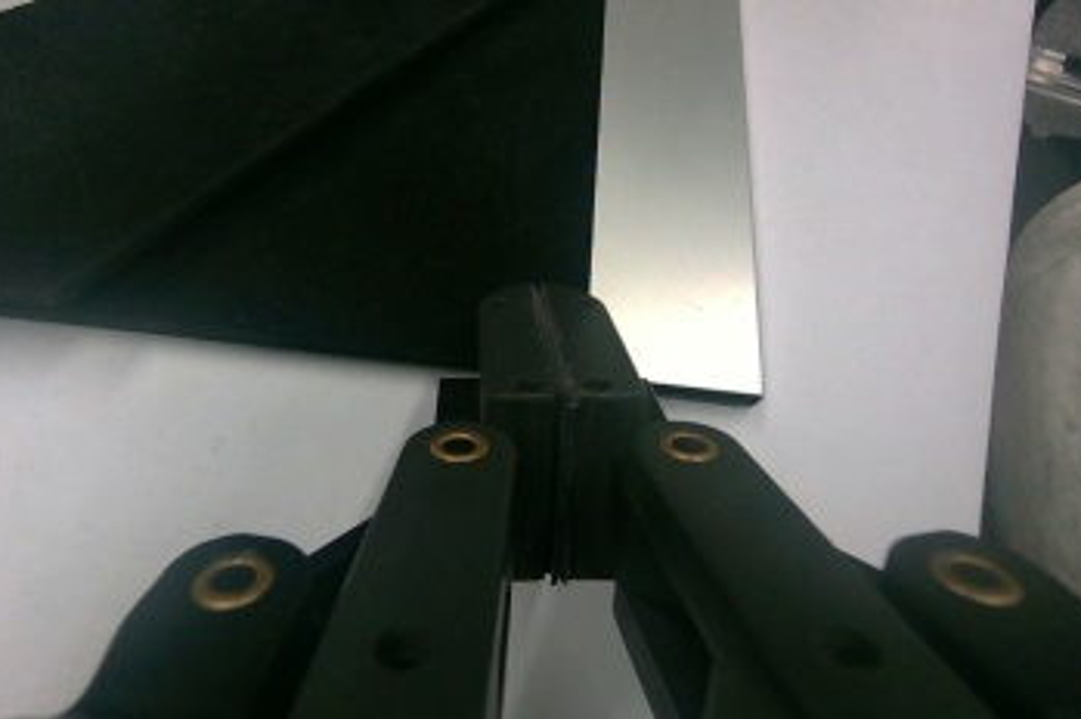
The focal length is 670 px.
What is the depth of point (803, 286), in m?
0.121
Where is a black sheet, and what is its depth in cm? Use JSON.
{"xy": [301, 187], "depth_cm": 10.8}
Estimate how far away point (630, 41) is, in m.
0.145
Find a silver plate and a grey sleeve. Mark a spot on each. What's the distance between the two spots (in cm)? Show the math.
Silver plate: at (673, 199), depth ≈ 12.8 cm
Grey sleeve: at (1073, 404), depth ≈ 16.2 cm
Gap across the image ≈ 11.5 cm
Depth gap = 16.2 − 12.8 = 3.4 cm
Total distance = √(gap across the image² + depth gap²) = √(11.5² + 3.4²) = 12.0 cm
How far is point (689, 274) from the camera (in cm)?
12.1
